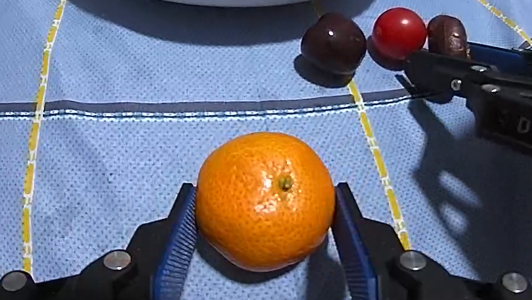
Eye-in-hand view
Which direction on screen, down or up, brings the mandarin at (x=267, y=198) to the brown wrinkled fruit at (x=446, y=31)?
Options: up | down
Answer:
up
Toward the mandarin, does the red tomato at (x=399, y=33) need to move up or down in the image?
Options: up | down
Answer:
down
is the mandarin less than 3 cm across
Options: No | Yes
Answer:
No
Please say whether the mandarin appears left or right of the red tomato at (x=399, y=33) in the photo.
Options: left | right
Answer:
left
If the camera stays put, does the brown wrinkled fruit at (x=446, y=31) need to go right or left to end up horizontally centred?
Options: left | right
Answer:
left
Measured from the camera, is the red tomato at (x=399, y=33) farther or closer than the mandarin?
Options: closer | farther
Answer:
farther
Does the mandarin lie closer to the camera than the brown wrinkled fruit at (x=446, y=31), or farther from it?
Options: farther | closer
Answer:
closer
